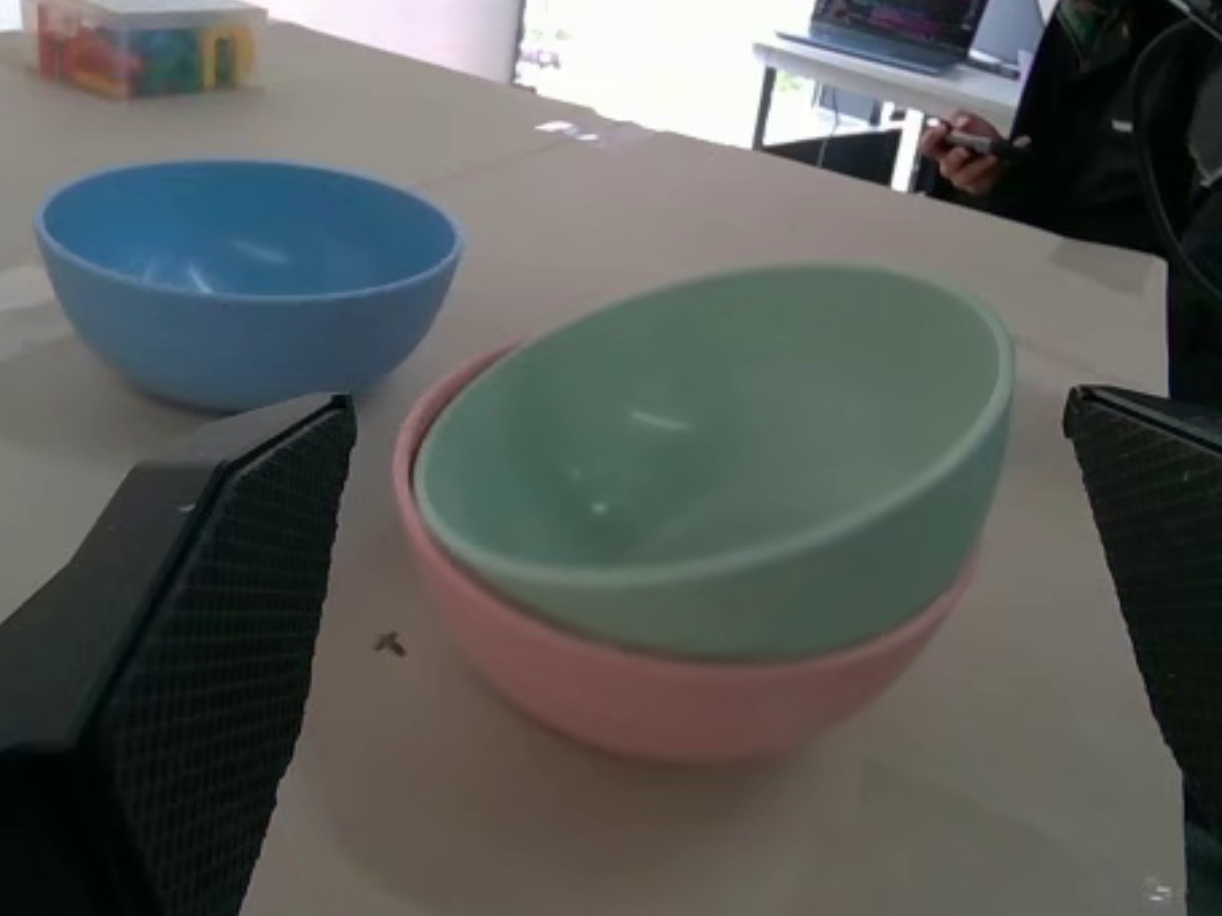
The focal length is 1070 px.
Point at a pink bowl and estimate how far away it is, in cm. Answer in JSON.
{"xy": [619, 699], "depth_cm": 19.7}
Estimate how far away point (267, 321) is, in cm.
30.1
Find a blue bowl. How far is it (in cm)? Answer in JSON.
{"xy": [251, 304], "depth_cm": 29.6}
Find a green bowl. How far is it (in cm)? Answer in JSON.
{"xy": [739, 466], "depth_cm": 28.3}
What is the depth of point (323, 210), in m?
0.41
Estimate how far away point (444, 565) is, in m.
0.21
